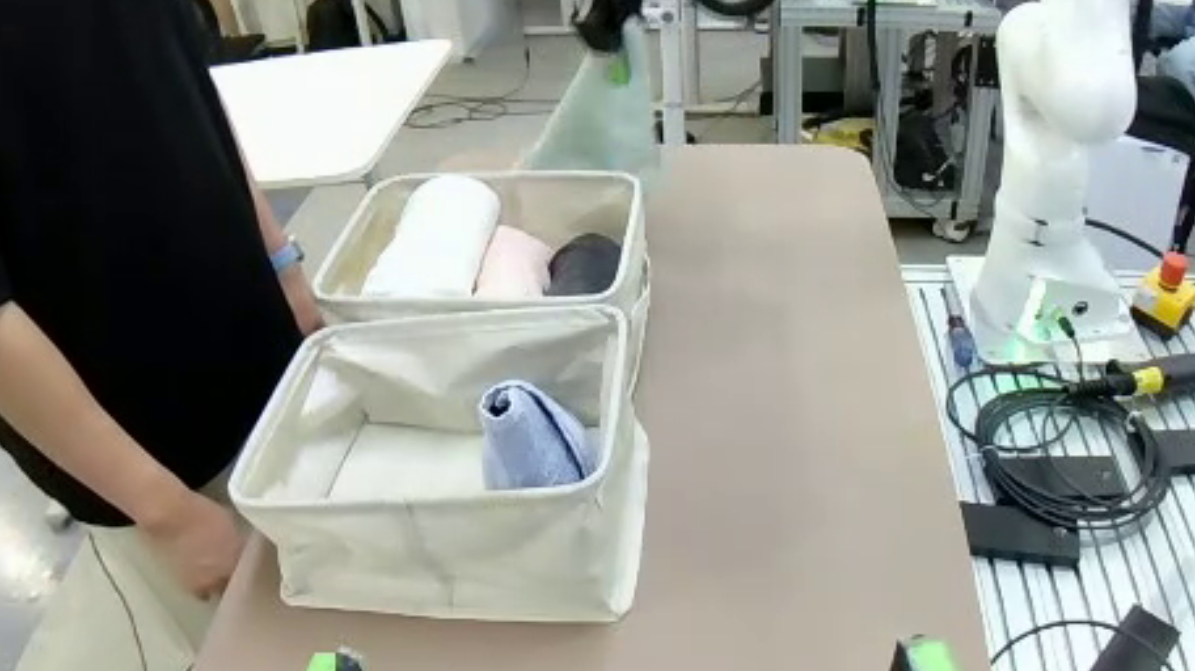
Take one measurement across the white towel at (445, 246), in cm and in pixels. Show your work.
Real size ≈ 8.5 cm
Edge pixels: (396, 228), (480, 259)
Apparent size = sqrt((480 - 396)^2 + (259 - 228)^2) = 90 px
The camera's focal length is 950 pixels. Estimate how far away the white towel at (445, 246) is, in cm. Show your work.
Depth = focal length * real size / apparent size = 950 * 8.5 / 90 = 89.7 cm
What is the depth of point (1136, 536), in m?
0.875
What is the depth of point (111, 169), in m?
0.687
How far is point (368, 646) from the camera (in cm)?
68.2
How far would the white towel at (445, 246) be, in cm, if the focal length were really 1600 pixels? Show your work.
Depth = focal length * real size / apparent size = 1600 * 8.5 / 90 = 151.1 cm
